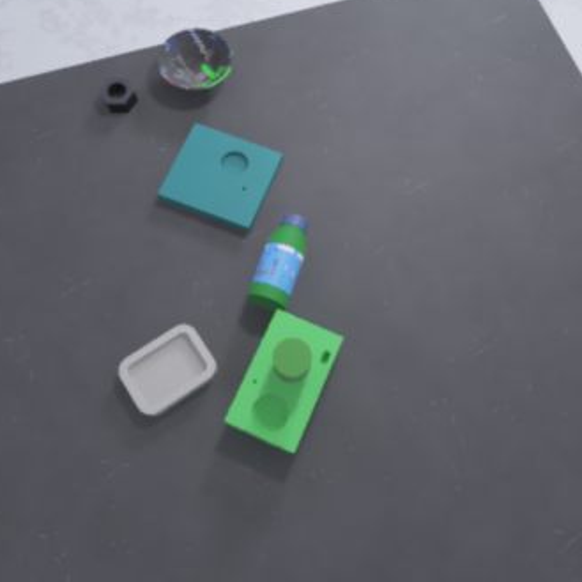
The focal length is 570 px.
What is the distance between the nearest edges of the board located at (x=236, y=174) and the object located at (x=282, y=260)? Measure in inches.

approximately 1.2 in

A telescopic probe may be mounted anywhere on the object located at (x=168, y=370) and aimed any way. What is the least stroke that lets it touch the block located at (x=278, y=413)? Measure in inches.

approximately 1.4 in

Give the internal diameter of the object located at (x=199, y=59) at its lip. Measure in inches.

approximately 3.5 in

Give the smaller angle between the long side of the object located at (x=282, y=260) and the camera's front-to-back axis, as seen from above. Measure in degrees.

approximately 17 deg

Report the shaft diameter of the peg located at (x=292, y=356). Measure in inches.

approximately 1.5 in

